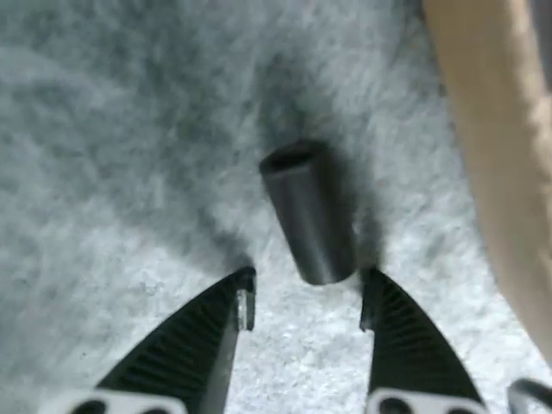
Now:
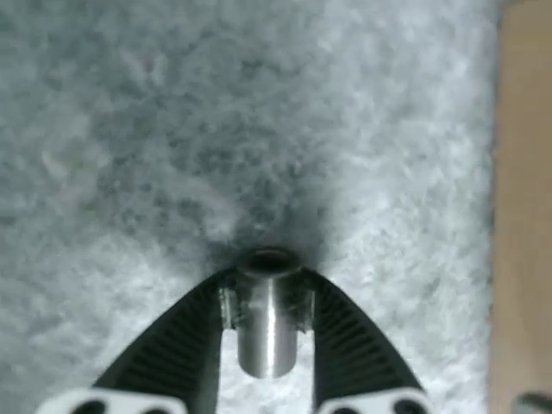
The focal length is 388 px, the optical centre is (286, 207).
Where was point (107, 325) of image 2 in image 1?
[29, 240]
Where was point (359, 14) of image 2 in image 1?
out of view
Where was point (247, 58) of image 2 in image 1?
out of view
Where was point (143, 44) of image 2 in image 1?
out of view
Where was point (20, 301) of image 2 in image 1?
out of view
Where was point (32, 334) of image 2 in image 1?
out of view
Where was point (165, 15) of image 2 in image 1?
out of view
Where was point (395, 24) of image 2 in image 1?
out of view
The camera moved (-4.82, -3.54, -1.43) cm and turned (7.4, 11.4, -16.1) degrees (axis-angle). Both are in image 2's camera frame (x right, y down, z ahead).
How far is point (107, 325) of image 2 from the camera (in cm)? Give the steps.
Match in image 1: (29, 240)
Lens distortion: small
Without the rotation = (29, 240) rotated by (-7.4, -11.4, 16.1) degrees = (-109, 202)
Parallax in x = -109 - 107 = -216 px
Pixels from centre = -109 - 286 = -395 px
Depth = (focal length * move right - pixels from centre * move ahead) / parallax = (388 * (-4.82) - (-395) * (-1.43)) / (-216) = (-1870.16 - 564.85) / (-216) = -2435.01 / (-216) = 11.3 cm
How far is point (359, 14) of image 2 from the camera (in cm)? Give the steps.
Match in image 1: out of view, so can't triangulate
Depth by eye ~ 8.7 cm
